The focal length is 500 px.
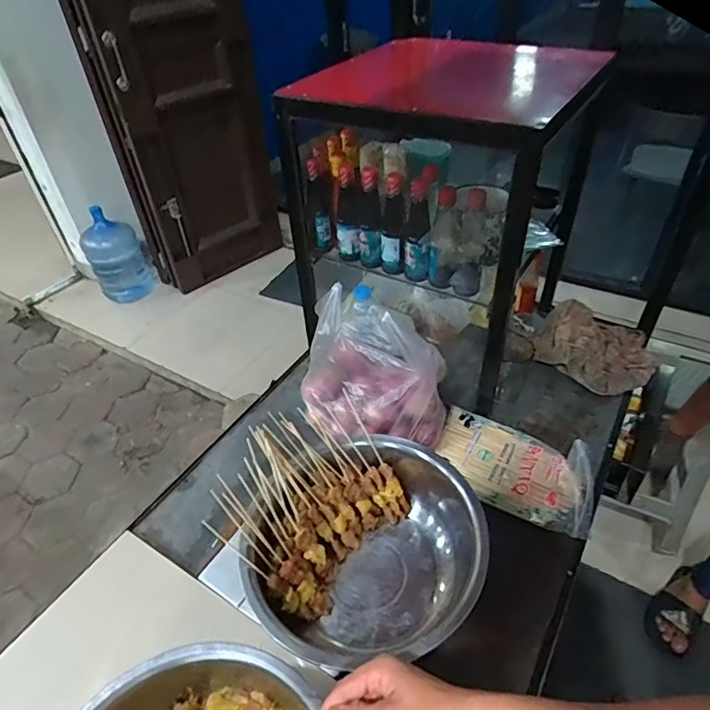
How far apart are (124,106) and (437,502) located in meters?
2.124

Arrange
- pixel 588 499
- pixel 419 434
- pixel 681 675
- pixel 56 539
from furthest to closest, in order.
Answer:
pixel 56 539, pixel 681 675, pixel 419 434, pixel 588 499

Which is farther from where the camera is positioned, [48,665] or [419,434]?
[419,434]

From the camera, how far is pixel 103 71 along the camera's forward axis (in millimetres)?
2014

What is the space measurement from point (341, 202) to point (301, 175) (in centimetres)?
7.8

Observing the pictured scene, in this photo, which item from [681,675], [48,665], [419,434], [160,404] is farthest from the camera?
[160,404]

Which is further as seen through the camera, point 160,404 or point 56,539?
point 160,404

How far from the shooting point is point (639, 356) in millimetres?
977

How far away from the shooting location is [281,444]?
27.42 inches

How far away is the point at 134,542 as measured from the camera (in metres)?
0.748

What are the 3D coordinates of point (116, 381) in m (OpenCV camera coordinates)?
(-1.113, 0.123, 2.349)

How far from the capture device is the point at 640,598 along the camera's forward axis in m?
1.427

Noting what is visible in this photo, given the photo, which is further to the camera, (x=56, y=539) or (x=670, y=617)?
(x=56, y=539)

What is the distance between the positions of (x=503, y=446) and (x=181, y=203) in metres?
2.165

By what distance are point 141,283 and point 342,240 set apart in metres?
2.154

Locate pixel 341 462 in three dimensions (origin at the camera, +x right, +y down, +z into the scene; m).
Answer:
(-0.020, 0.155, 0.727)

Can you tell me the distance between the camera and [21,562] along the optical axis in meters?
1.725

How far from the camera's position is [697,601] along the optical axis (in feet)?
4.744

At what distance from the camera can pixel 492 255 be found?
2.641 ft

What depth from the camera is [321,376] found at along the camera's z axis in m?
0.842

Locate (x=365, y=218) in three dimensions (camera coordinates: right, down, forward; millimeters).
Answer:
(16, -212, 780)

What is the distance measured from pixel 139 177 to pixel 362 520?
2.171m

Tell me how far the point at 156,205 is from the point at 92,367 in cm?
84.0
